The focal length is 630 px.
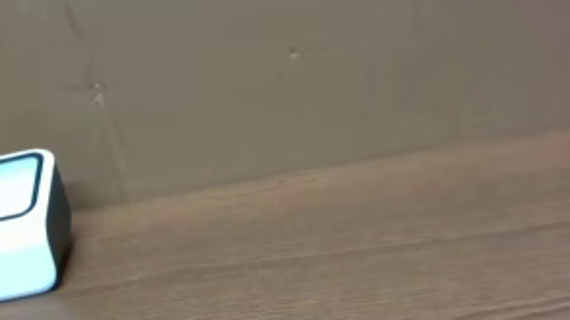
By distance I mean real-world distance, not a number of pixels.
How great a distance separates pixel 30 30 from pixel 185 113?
16.9 centimetres

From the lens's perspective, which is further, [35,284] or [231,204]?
[231,204]

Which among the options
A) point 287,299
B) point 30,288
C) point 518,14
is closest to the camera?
point 287,299

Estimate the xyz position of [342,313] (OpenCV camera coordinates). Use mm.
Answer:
(36, 101, 416)

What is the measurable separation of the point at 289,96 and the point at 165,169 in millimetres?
147

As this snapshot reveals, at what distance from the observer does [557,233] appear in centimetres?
46.5

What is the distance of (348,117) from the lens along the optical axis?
2.055 feet

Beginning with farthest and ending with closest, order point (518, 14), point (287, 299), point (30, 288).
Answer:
point (518, 14), point (30, 288), point (287, 299)

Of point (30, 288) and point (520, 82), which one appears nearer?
point (30, 288)

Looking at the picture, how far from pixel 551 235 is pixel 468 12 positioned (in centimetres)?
22.4

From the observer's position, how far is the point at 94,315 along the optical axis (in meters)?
0.461

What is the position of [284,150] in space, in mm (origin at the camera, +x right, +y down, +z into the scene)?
(-4, -9, 637)

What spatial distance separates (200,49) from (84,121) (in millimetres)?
140

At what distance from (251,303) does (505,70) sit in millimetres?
334

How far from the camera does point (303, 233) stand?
0.525 metres

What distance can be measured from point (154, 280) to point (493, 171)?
0.303m

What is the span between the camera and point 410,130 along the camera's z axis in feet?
2.078

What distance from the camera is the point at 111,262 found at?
532mm

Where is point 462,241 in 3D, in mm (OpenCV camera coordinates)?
(126, 60, 474)

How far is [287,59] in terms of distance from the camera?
1.978 feet

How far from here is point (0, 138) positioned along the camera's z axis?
0.625m

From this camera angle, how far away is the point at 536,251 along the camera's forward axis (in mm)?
449
